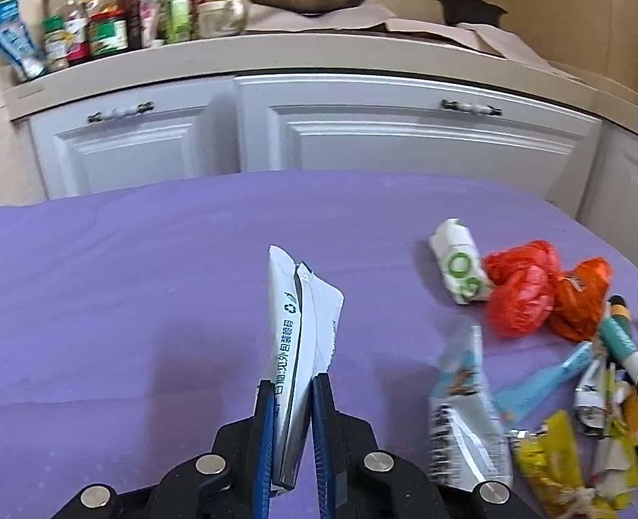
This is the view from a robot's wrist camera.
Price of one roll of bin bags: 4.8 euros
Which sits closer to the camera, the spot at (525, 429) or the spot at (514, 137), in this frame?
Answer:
The spot at (525, 429) is closest.
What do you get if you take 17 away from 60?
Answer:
43
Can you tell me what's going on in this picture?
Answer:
A black gripper is holding a crumpled wrapper over a covered table, with a pile of other crumpled wrappers on the right and cabinets in the background.
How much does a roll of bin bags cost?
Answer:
4.8 euros
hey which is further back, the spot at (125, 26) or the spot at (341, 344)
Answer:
The more distant is the spot at (125, 26).
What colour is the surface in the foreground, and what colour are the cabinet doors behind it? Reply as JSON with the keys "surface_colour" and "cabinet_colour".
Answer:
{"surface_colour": "purple", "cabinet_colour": "white"}
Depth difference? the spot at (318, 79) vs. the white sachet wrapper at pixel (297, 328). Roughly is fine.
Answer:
About 40 centimetres.
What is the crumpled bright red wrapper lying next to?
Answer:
It is lying next to a crumpled orange wrapper.
